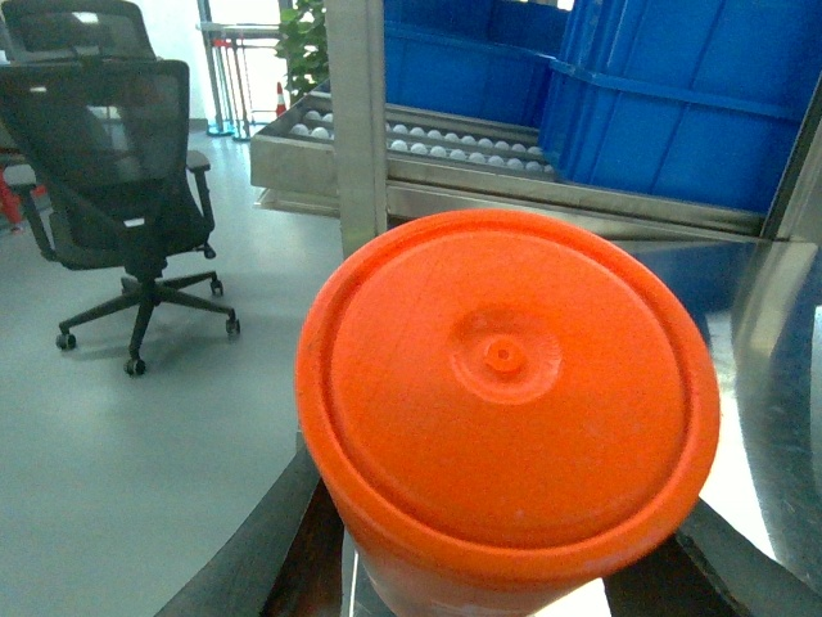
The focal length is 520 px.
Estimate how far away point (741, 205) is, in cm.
80.5
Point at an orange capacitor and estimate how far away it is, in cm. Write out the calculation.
Pixel: (507, 405)
Endpoints: (326, 485), (687, 314)
Span in pixels = sqrt((687 - 326)**2 + (485 - 314)**2) = 399 px
Real span ~ 4.9 cm
Distance = focal length * real span / span in pixels = 520 * 4.9 / 399 = 6.4 cm
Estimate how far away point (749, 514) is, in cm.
33.0
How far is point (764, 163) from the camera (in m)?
0.768
